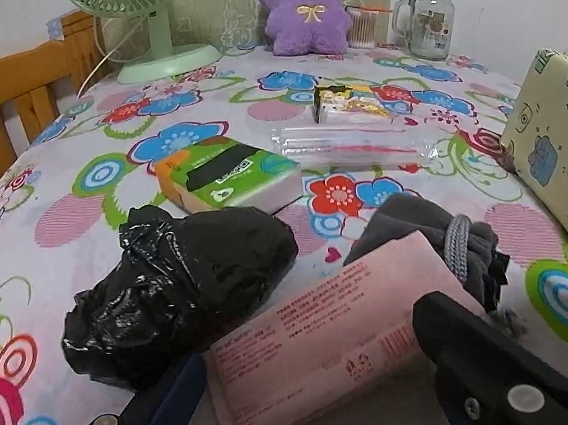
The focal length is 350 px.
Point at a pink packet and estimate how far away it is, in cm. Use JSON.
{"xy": [334, 338], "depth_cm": 10.3}
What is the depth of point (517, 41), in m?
0.60
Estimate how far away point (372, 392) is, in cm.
11.5
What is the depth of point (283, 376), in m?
0.10
